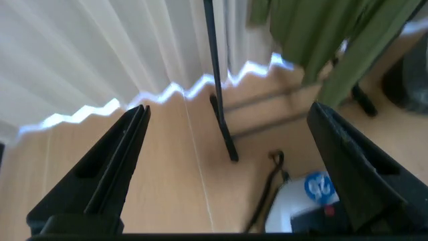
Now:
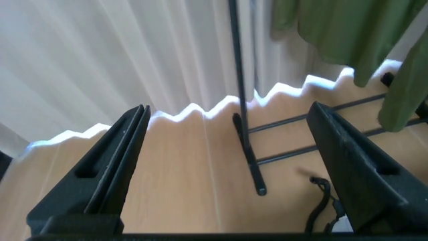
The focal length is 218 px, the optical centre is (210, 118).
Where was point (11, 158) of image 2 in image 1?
[3, 145]
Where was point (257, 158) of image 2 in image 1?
[231, 133]
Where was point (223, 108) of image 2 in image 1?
[201, 88]
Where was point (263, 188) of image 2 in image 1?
[236, 158]
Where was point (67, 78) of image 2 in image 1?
[54, 74]
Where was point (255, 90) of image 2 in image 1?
[228, 71]
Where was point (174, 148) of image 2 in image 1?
[160, 126]
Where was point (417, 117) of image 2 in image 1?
[352, 95]
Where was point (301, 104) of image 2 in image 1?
[266, 82]
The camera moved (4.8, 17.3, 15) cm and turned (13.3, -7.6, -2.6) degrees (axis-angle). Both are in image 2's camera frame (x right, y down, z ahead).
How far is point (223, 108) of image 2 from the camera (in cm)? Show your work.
In image 1: (201, 88)
Lens distortion: small
With the camera's turn undone = (201, 88) rotated by (-13.3, 7.6, 2.6) degrees = (230, 139)
Parallax in y = 139 − 108 = 31 px
Pixels from centre = 139 − 118 = 21 px
Depth = (focal length × move down − pixels from centre × move ahead) / parallax = (218 × 17.3 − 21 × 15) / 31 = (3771.4 − 315) / 31 = 3456.4 / 31 = 111.5 cm
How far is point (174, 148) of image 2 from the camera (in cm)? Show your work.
In image 1: (160, 126)
Lens distortion: small
With the camera's turn undone = (160, 126) rotated by (-13.3, 7.6, 2.6) degrees = (187, 176)
Parallax in y = 176 − 148 = 28 px
Pixels from centre = 176 − 118 = 58 px
Depth = (focal length × move down − pixels from centre × move ahead) / parallax = (218 × 17.3 − 58 × 15) / 28 = (3771.4 − 870) / 28 = 2901.4 / 28 = 103.6 cm
